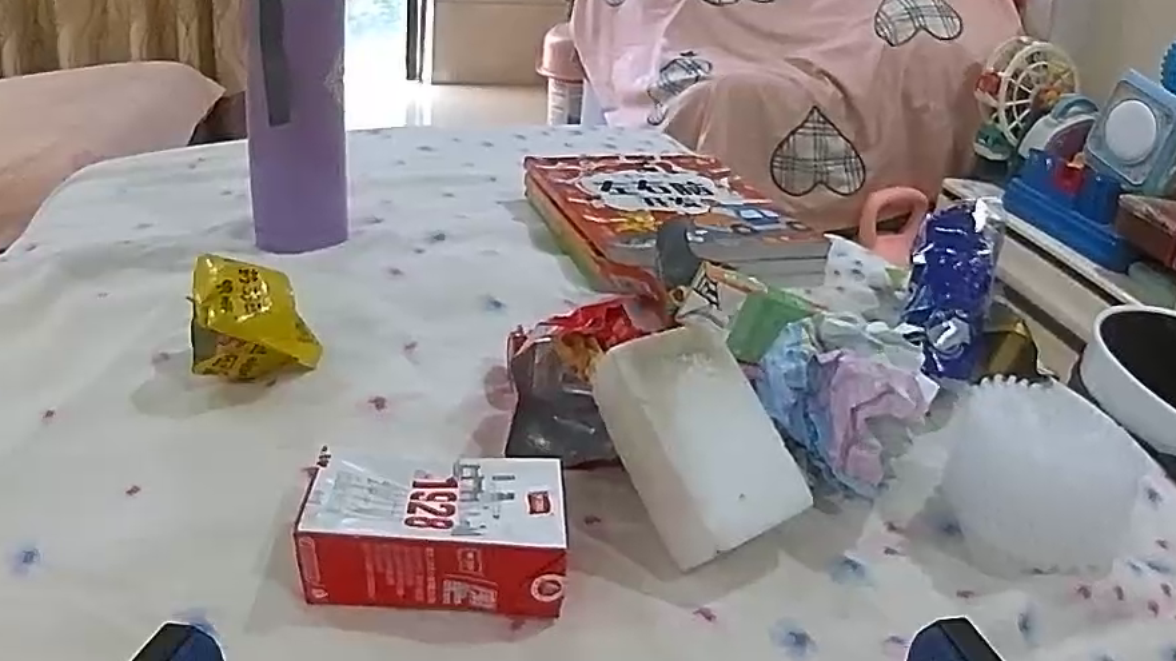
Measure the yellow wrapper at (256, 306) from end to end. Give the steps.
Actual size ~ 5.2 cm
Edge pixels: (256, 265), (256, 378)
Size in the image = 378 - 265 = 113 px
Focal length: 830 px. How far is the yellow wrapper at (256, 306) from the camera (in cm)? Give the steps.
Depth = focal length * actual size / size in the image = 830 * 5.2 / 113 = 38.2 cm
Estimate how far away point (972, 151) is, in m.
1.54
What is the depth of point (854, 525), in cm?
30.8
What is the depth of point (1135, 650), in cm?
24.1
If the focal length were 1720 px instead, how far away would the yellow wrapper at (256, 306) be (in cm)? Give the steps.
Depth = focal length * actual size / size in the image = 1720 * 5.2 / 113 = 79.2 cm
